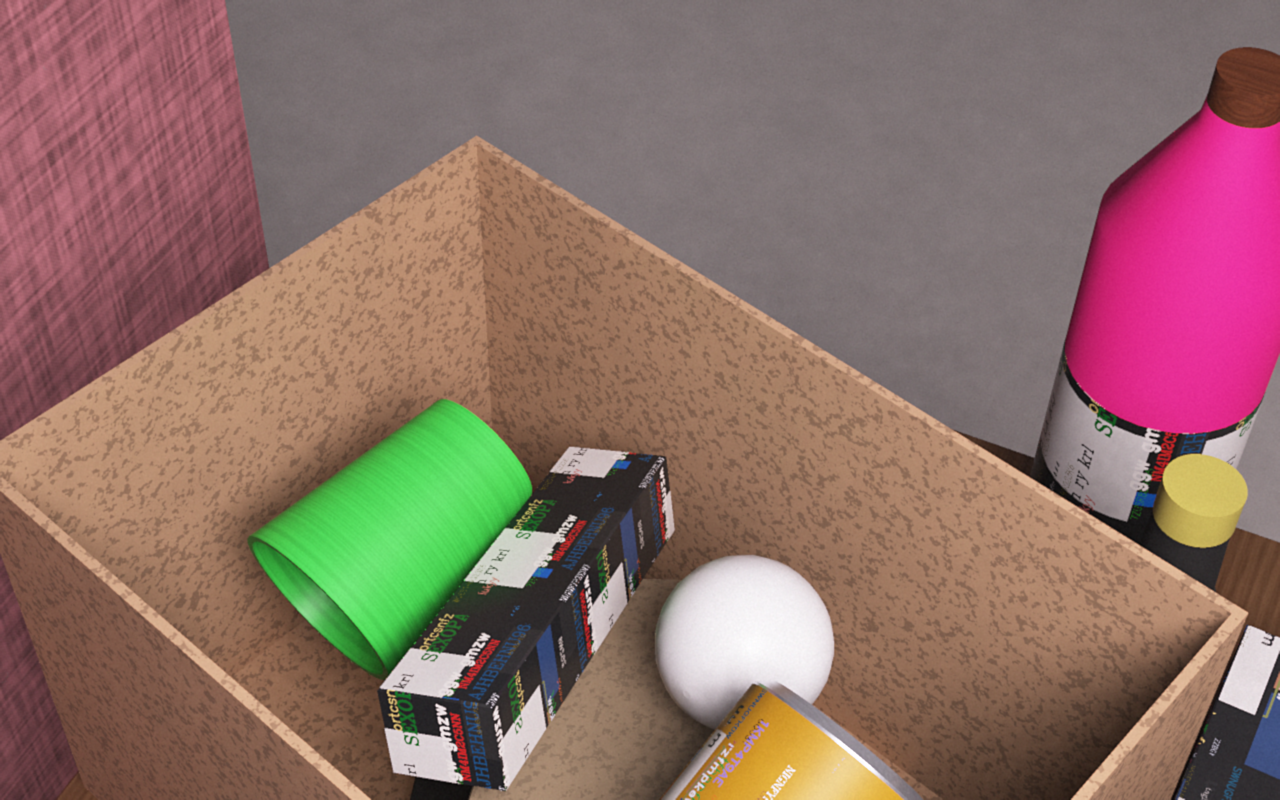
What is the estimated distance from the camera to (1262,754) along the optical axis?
2.605ft

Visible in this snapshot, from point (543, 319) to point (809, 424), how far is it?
6.15 inches

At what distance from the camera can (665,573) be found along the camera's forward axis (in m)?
0.915

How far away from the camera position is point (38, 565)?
70.3 cm

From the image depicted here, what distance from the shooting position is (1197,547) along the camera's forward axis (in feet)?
2.249

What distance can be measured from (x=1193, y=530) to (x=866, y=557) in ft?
0.505

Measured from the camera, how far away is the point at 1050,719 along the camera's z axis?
2.505ft

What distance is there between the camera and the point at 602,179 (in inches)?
85.40

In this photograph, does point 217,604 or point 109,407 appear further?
point 217,604

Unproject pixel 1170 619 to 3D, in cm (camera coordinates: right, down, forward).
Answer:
(19.0, 7.9, 68.0)

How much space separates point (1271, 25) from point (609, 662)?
192.3cm

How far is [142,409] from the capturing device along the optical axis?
74.5cm

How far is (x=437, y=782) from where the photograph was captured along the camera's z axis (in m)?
0.824

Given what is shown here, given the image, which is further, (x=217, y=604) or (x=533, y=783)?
(x=217, y=604)

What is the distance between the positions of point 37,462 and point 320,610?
0.139m

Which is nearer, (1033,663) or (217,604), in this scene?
(1033,663)

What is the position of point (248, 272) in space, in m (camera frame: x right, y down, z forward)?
(-0.244, -0.079, 1.181)

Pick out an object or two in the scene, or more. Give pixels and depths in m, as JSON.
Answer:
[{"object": "cup", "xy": [394, 534], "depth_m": 0.738}, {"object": "ball", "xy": [741, 635], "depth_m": 0.675}]
